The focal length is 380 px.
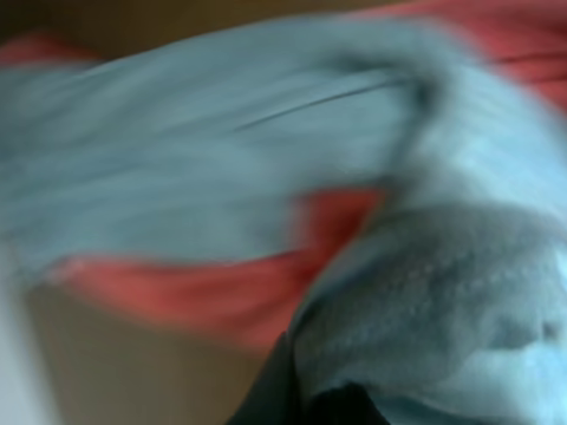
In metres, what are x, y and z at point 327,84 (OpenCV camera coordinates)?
(0.023, -0.065, 0.194)

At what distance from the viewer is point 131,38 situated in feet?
0.89

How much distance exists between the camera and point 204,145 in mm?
242

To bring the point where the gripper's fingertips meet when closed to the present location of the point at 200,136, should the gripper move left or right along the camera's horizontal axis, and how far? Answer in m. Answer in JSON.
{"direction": "left", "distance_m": 0.057}

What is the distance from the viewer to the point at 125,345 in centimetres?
40.4

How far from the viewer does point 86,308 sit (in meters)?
0.43

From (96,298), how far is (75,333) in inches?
3.98

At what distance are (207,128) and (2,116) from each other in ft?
0.80

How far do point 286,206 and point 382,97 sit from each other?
8.0cm

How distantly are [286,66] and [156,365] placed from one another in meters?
0.31

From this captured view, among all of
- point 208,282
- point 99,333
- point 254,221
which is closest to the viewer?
point 254,221

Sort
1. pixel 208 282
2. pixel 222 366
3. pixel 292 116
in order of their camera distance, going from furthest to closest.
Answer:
pixel 222 366
pixel 208 282
pixel 292 116

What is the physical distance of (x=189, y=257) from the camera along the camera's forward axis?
26.7 centimetres

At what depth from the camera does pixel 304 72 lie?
19.9 centimetres

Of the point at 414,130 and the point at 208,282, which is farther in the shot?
the point at 208,282

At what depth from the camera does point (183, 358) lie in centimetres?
34.9

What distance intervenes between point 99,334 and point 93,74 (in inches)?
11.10

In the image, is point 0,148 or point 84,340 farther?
point 84,340

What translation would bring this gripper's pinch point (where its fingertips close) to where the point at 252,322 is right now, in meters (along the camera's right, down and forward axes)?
(-0.026, 0.039, 0.161)

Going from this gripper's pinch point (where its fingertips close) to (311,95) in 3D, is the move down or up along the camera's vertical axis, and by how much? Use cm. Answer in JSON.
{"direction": "up", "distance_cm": 9.6}

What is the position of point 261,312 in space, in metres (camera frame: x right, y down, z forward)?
(-0.014, 0.064, 0.247)

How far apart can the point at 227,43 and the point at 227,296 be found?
0.523 feet

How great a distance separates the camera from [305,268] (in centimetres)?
21.8

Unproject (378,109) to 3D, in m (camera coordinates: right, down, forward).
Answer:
(0.046, -0.050, 0.184)

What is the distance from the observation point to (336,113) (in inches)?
7.70

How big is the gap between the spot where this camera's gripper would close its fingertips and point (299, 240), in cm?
12.6

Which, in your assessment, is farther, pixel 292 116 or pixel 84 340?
pixel 84 340
